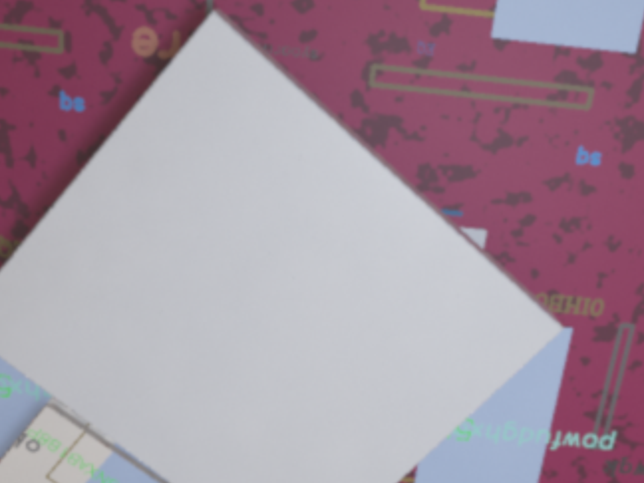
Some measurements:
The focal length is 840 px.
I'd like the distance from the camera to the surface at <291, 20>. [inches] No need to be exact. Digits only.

13

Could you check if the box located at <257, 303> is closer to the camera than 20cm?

no

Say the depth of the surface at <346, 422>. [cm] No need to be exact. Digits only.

36

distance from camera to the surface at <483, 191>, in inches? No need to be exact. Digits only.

14

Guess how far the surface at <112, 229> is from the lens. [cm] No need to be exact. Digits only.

34

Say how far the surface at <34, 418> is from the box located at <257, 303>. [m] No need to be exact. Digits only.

0.13

